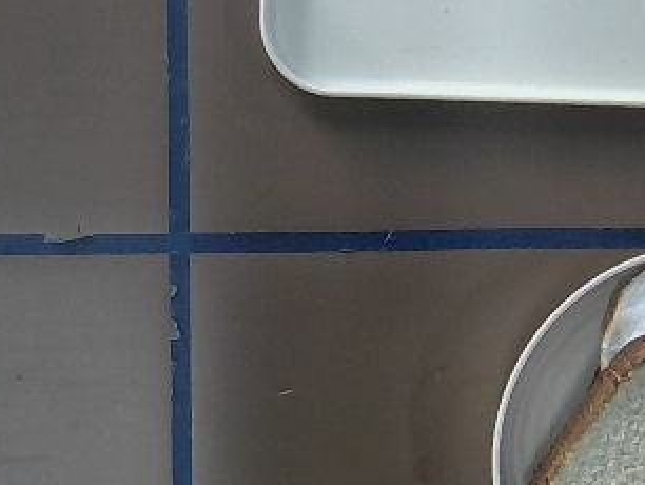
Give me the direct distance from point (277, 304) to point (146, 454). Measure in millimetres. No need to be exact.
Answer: 98 mm
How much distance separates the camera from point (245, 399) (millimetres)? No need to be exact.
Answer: 473 mm
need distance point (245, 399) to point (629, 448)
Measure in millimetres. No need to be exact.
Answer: 179 mm
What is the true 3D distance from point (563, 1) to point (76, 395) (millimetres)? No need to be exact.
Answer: 297 mm
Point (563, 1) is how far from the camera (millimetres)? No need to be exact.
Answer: 480 mm
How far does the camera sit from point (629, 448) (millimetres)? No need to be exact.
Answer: 450 mm
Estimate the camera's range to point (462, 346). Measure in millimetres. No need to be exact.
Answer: 484 mm
